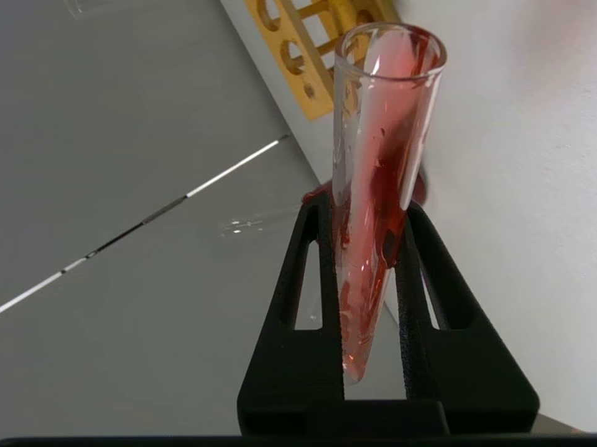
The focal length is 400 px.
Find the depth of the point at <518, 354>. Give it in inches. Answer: about 15.5 inches
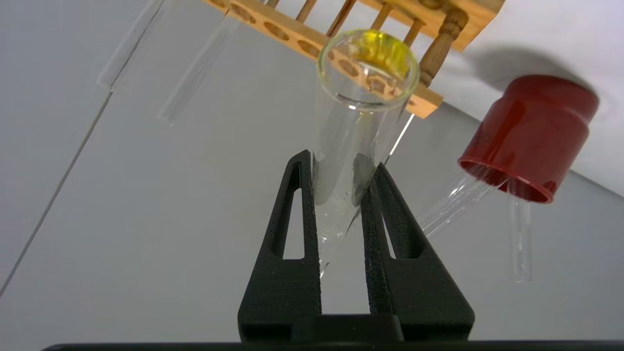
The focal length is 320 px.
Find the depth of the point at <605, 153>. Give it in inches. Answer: about 12.9 inches
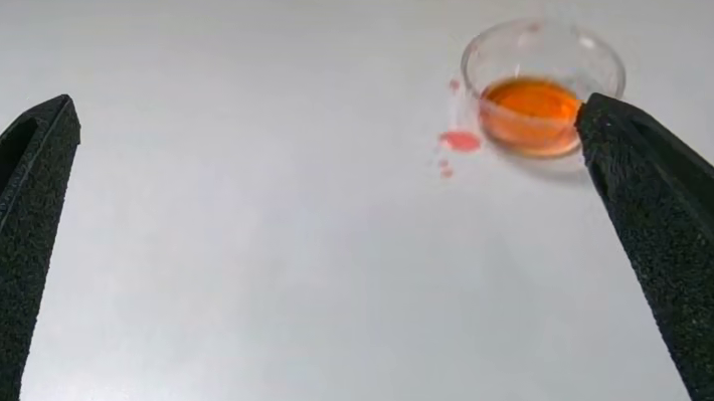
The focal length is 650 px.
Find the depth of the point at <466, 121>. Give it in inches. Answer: about 15.8 inches
